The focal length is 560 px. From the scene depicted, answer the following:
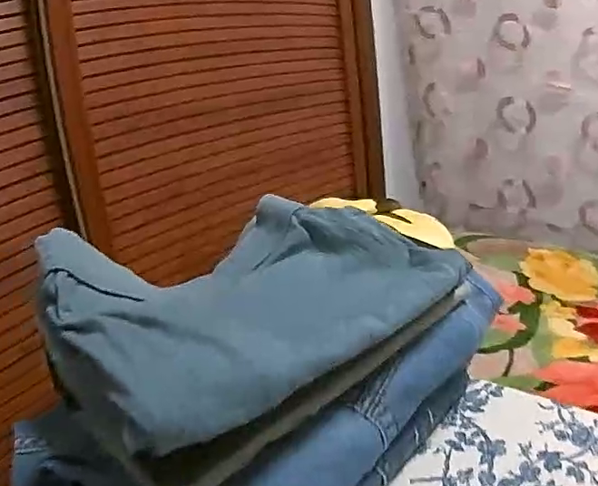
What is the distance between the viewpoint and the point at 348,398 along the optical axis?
321mm

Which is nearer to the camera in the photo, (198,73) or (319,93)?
(198,73)

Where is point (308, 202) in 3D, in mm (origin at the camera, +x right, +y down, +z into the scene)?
(18, -85, 1200)

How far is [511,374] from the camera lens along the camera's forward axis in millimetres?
863

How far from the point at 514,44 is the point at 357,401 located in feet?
6.153

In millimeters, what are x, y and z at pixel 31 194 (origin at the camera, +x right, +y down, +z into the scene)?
(-378, -88, 757)

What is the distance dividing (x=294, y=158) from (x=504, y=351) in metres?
0.551

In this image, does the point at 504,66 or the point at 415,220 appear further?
the point at 504,66

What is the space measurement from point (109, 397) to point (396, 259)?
0.706 ft

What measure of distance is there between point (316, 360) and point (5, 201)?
2.007 ft

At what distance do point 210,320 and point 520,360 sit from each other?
0.746 meters

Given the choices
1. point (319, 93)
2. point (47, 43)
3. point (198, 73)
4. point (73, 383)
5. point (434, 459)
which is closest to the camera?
point (73, 383)

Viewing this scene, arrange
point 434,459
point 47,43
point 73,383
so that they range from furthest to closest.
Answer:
1. point 47,43
2. point 434,459
3. point 73,383

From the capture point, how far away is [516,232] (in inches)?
80.39

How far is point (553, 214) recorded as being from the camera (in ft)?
6.334

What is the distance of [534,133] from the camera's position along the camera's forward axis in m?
1.901

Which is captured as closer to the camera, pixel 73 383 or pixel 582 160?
pixel 73 383

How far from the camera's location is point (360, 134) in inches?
51.79

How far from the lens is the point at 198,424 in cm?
24.8

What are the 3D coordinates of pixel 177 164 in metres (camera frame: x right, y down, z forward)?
(-0.198, -0.135, 0.928)

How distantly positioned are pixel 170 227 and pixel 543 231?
1.509 meters

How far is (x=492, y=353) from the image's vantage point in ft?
3.053

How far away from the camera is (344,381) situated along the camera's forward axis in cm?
31.6
